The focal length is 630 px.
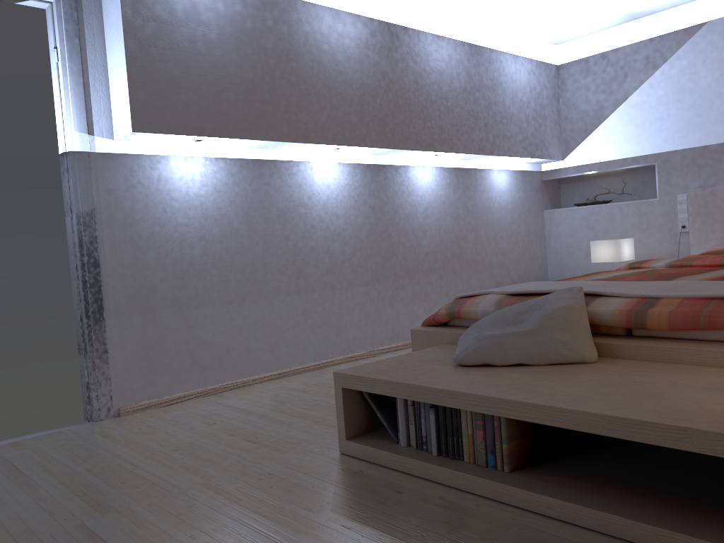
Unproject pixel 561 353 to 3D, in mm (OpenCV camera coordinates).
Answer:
(672, 276, 2117)

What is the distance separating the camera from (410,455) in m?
2.07

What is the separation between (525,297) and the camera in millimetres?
2668

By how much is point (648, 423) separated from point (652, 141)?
162 inches

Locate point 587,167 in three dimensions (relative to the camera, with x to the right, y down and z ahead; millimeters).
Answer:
(1935, -890, 5387)

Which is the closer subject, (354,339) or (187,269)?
(187,269)

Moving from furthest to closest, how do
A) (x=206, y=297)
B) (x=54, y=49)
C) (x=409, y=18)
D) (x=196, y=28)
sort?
(x=409, y=18) → (x=206, y=297) → (x=196, y=28) → (x=54, y=49)

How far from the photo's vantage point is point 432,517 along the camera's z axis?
1721 mm

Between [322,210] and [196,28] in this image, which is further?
[322,210]

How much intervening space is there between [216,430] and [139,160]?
4.73 ft

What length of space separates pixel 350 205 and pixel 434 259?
90cm

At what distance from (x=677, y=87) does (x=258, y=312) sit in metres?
3.62

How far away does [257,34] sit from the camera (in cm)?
344

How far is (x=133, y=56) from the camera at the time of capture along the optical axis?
9.76ft

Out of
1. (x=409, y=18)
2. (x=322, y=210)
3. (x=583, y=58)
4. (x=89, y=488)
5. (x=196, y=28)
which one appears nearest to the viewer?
(x=89, y=488)

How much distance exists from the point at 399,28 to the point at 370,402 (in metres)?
2.84

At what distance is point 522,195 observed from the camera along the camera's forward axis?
5.50 metres

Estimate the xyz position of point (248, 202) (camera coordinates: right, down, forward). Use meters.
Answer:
(-0.66, -0.40, 3.64)

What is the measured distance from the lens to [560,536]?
1560mm

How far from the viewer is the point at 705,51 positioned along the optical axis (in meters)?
4.63

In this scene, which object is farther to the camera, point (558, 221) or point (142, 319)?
point (558, 221)

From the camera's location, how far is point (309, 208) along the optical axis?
12.9 ft

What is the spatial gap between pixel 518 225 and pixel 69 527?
173 inches
